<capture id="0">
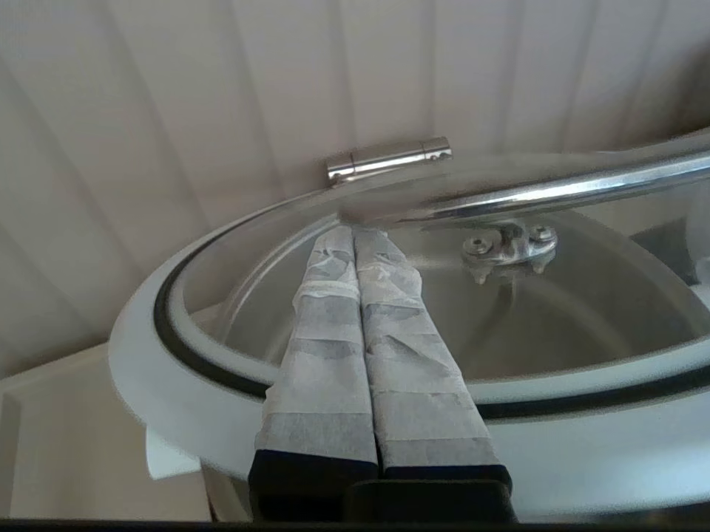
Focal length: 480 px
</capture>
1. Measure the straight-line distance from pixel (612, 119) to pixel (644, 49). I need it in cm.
7.1 cm
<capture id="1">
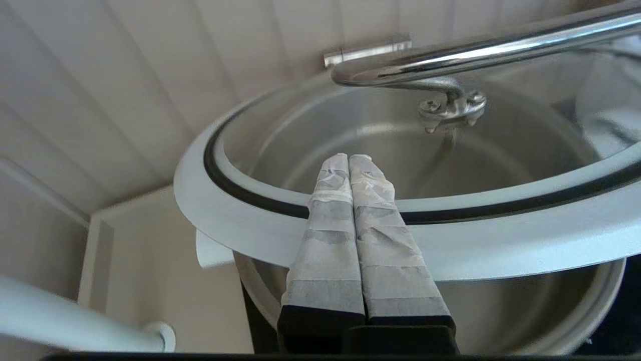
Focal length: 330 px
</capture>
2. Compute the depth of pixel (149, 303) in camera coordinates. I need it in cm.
39.3 cm
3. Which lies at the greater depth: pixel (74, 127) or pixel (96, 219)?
pixel (96, 219)
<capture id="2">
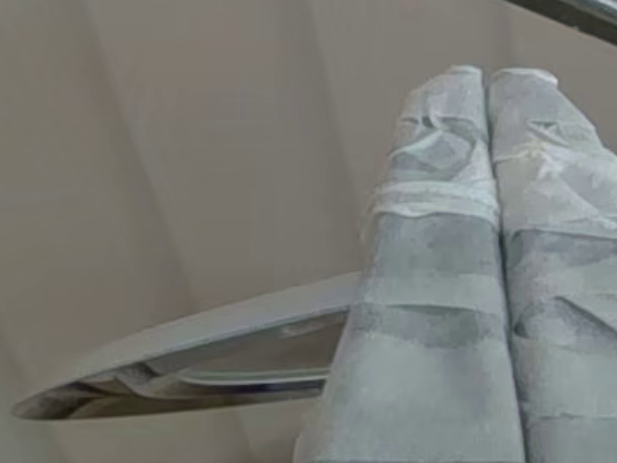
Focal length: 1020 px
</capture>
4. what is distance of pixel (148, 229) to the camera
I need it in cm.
41.8 cm
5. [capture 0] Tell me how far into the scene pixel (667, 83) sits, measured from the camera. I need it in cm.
53.0 cm
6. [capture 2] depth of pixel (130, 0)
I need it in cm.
35.8 cm
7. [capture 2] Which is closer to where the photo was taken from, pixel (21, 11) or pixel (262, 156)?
pixel (21, 11)
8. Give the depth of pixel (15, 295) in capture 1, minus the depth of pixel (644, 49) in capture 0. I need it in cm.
-27.0 cm
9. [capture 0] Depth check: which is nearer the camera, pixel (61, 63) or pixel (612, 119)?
pixel (61, 63)
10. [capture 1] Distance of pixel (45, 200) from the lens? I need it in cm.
43.6 cm
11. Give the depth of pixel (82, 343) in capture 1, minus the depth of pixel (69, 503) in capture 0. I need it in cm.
-10.9 cm
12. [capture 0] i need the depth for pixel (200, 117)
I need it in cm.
37.5 cm
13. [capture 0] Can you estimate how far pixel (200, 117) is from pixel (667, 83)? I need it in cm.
47.8 cm
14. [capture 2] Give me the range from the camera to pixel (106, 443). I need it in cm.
48.0 cm
